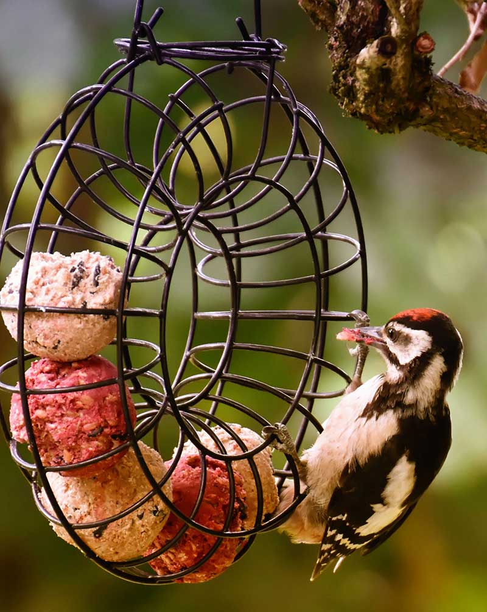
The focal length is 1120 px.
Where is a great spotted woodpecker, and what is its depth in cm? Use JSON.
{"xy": [377, 441], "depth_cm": 63.8}
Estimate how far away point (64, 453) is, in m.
0.505
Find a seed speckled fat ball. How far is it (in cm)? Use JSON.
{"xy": [113, 503], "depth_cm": 51.9}
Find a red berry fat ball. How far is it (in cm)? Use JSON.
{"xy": [203, 516], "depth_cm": 55.4}
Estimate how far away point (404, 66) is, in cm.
52.0
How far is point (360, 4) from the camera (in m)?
0.526
